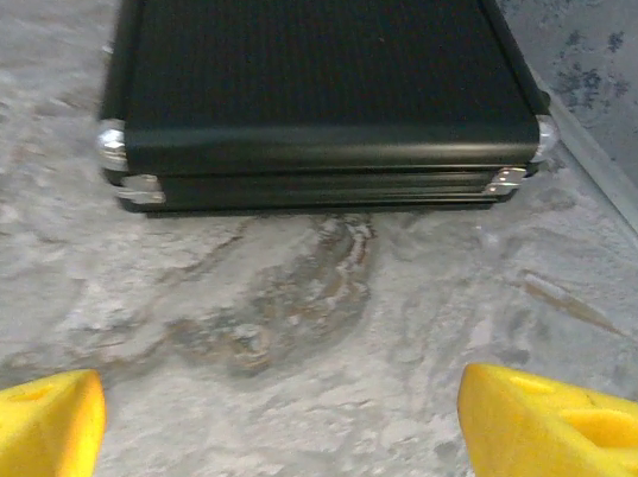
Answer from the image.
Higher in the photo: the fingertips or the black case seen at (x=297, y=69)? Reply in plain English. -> In the photo, the black case seen at (x=297, y=69) appears higher than the fingertips.
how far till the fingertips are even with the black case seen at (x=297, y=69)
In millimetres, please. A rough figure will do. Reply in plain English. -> To be level with the black case seen at (x=297, y=69), the gripper must still advance 155 mm.
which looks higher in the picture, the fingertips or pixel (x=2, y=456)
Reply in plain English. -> The fingertips are higher in the picture.
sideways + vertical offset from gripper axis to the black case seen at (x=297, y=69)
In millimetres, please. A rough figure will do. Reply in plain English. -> To face the black case seen at (x=297, y=69) head-on, the hand should translate 9 mm right and 41 mm up.
